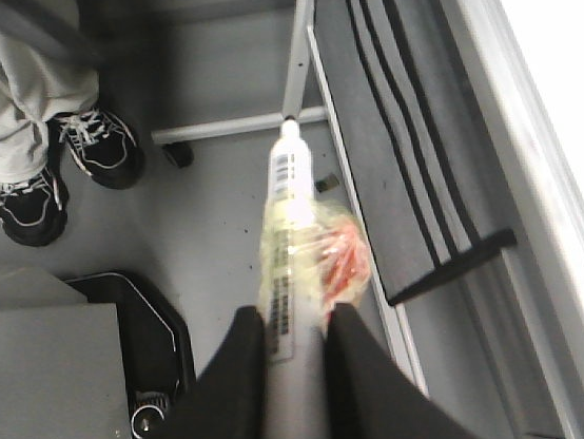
From the camera's point of view, which is nearer: the spot at pixel [60, 347] or the spot at pixel [323, 141]?
the spot at pixel [60, 347]
Check whether the spot at pixel [15, 364] lies at a greater depth than the spot at pixel [124, 100]. Write 1 for yes and 0 for no.
0
What's the distance to the spot at pixel [176, 235] from the camera position? Roughly is fine.
111 centimetres
quick q: the spot at pixel [23, 91] farther from cam than the spot at pixel [112, 401]? Write 1 for yes and 0 for no.
1
The spot at pixel [15, 364] from the spot at pixel [176, 235], distance? Roughly is fine.
55 centimetres
